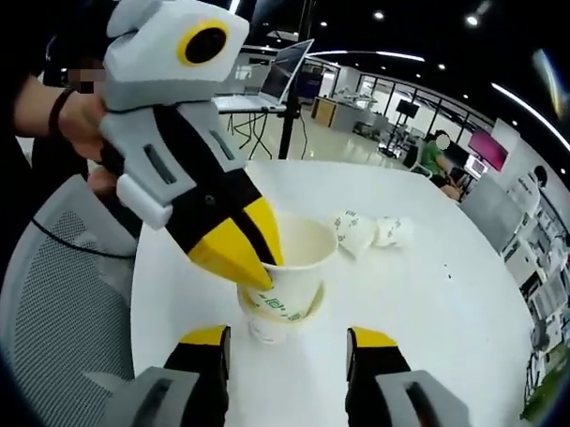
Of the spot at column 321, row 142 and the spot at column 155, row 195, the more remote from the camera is the spot at column 321, row 142.
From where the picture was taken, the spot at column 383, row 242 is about 32.5 cm away.
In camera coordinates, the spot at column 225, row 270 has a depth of 9.5 cm.
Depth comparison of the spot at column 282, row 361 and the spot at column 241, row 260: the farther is the spot at column 282, row 361.
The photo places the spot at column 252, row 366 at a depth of 16.4 cm.
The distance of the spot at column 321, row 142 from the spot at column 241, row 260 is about 341.6 cm.
